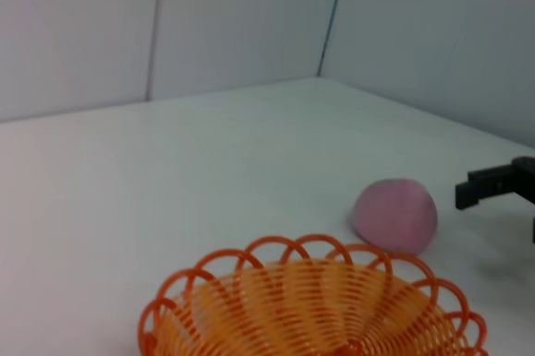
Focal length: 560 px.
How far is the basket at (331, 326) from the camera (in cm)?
27.4
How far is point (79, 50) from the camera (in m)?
0.500
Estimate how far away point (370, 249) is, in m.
0.327
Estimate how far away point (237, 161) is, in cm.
50.2
